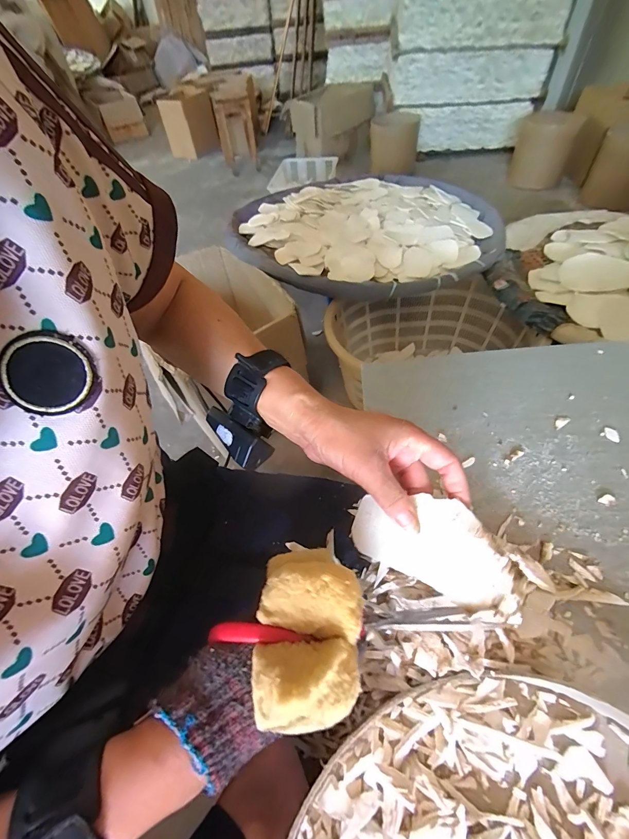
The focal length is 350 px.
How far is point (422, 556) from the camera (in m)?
0.241
